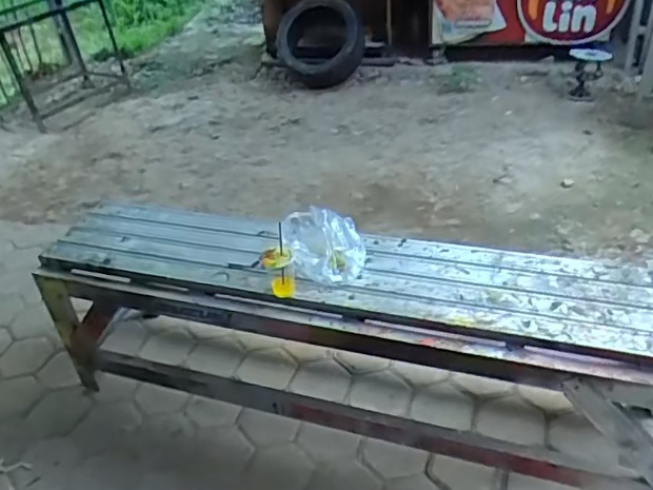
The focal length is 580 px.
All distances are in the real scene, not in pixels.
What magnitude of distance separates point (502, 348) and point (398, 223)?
5.236ft

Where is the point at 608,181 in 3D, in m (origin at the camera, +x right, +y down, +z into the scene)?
(1.252, -0.281, 2.599)

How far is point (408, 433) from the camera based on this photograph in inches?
61.19

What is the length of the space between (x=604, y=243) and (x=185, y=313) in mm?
1707

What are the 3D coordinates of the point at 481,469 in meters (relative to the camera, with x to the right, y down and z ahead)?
(0.418, 0.604, 1.575)

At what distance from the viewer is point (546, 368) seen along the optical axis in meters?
1.28

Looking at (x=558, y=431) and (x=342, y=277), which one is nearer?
(x=342, y=277)

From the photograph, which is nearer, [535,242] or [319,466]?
[319,466]

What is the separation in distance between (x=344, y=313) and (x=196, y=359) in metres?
0.80

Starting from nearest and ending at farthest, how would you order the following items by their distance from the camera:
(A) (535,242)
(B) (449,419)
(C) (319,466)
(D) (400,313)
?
(D) (400,313)
(C) (319,466)
(B) (449,419)
(A) (535,242)

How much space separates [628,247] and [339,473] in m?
1.49

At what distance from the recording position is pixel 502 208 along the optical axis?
9.005 feet

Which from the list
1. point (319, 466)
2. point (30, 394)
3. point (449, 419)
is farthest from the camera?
point (30, 394)

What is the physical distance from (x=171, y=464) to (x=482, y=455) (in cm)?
89.4

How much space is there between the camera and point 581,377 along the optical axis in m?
1.26

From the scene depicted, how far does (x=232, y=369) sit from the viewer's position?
2.03 m

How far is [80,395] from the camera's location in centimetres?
194.9

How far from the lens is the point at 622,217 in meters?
2.44

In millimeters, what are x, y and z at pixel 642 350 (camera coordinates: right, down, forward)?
(664, 221, 1227)

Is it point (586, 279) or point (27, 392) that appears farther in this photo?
point (27, 392)

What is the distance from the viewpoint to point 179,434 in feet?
5.94

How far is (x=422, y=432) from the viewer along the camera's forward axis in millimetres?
1546

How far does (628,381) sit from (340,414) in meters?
0.72
